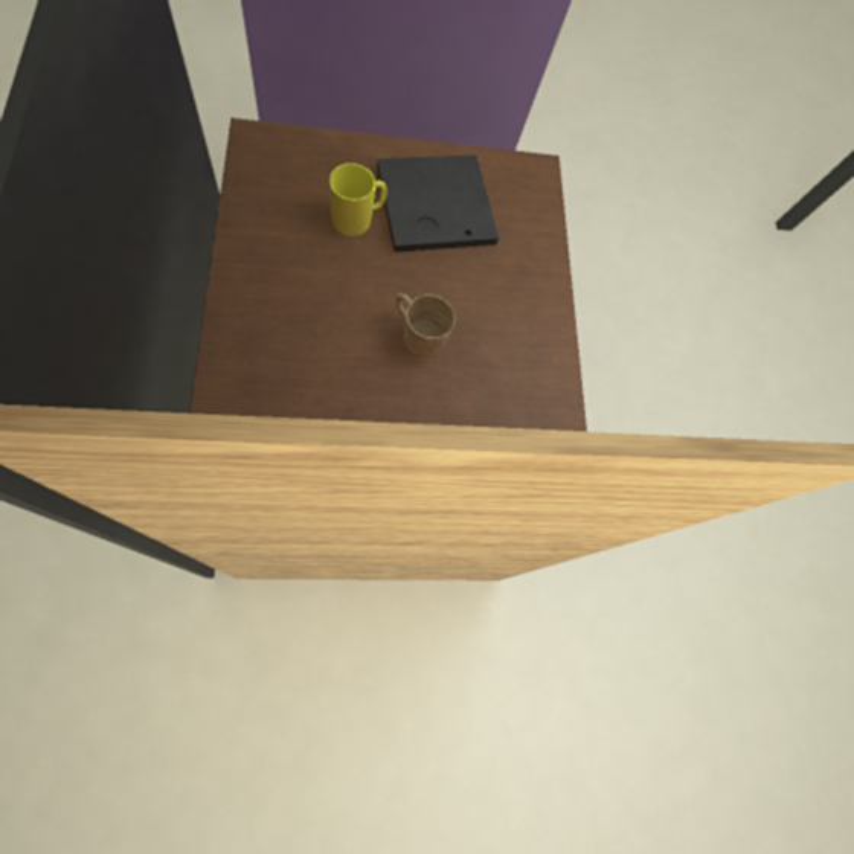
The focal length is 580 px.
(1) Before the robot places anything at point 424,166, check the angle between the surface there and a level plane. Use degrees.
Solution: 0
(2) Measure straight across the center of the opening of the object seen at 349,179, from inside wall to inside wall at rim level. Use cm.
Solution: 8.0
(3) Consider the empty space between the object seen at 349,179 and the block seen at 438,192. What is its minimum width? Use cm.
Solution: 1.3
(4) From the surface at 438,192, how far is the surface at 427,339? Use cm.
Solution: 38.2
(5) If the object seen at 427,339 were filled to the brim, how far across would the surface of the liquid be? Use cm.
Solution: 8.6
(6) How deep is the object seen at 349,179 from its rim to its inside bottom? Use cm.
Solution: 10.3
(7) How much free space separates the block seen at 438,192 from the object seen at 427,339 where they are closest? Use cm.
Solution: 13.5
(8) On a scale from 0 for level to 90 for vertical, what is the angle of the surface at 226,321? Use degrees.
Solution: 0
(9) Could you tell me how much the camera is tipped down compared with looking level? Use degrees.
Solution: 69
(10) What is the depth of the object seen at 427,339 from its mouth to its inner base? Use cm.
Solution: 8.1
